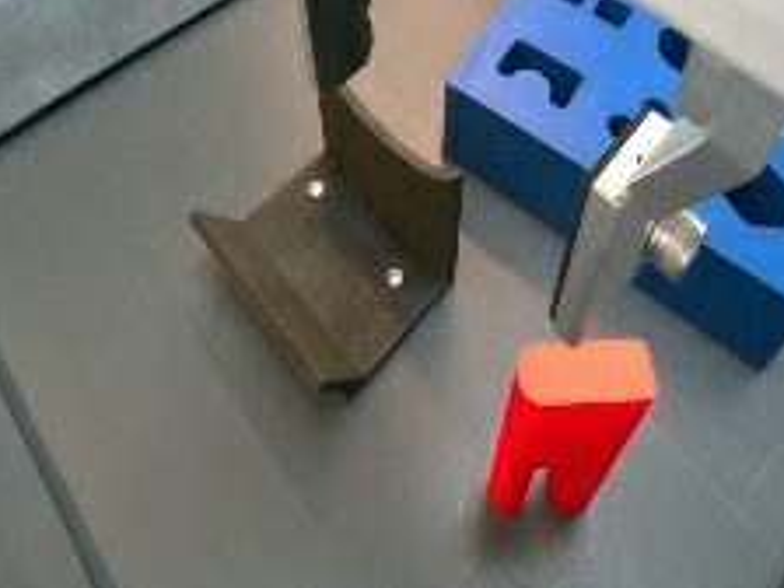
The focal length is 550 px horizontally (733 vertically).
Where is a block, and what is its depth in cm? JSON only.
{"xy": [572, 414], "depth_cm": 20.6}
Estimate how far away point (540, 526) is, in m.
0.280
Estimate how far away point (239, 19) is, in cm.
45.9
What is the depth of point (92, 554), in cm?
27.1
